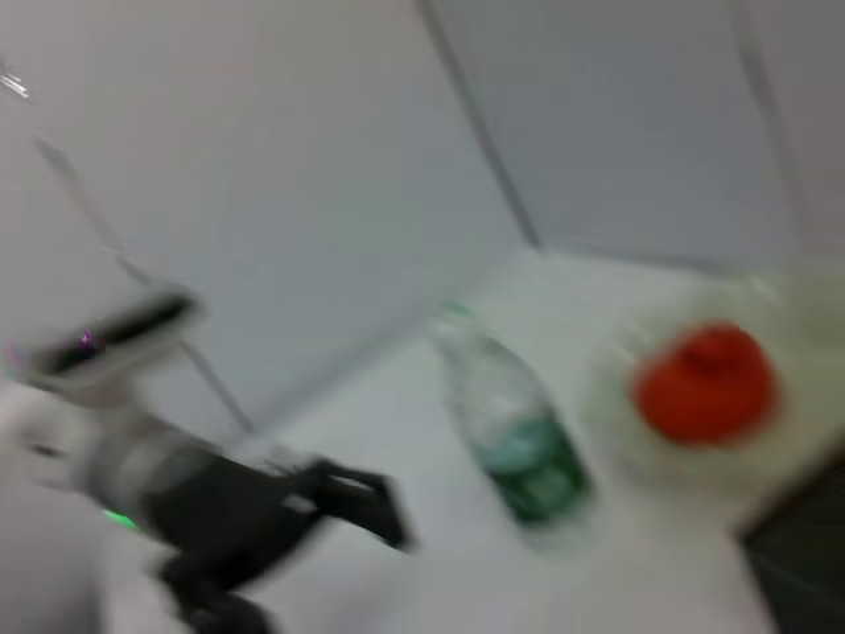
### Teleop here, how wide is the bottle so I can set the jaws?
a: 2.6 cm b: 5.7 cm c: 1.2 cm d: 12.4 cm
b

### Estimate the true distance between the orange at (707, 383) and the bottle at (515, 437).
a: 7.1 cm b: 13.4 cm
b

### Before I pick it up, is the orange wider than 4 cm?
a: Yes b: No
a

